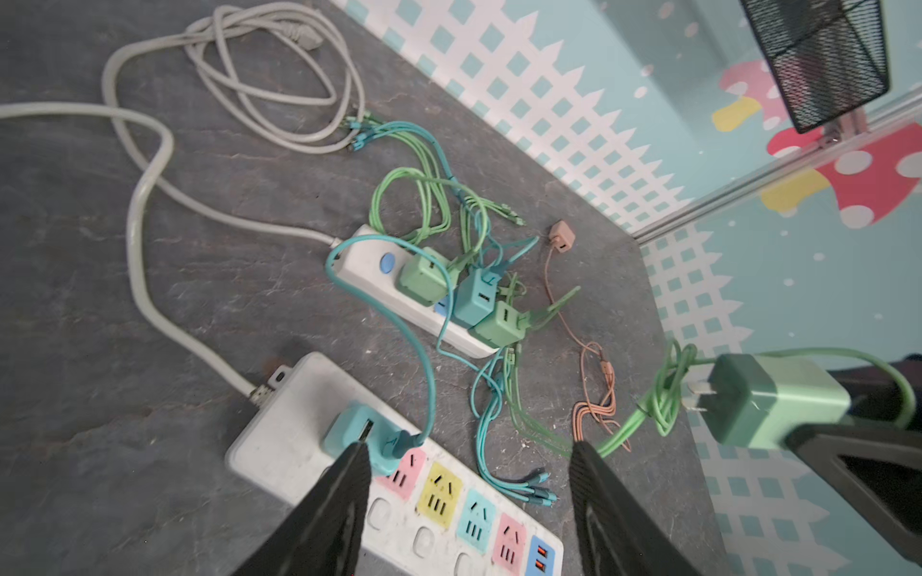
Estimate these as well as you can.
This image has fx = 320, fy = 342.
[request] If the power strip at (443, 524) and the plug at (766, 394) swapped places, would the power strip end up farther left in the picture? Format: JSON
[reply] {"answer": "no"}
[request] If the plug and the power strip were lined up directly in front of the lens without changing how far each is from it, which would stay fully visible, the plug or the power strip? Format: JSON
[reply] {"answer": "the plug"}
[request] Reading this image like a line of Arabic text, which would you reach first, the plug or the power strip? Format: JSON
[reply] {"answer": "the plug"}
[request] Cropping in from just one edge, from which edge, top or bottom, would the plug survive longer than the power strip? Format: JSON
[reply] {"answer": "bottom"}
[request] For an observer way out past the plug and the power strip, facing the camera, which would be the background object, the plug or the power strip? Format: JSON
[reply] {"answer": "the plug"}
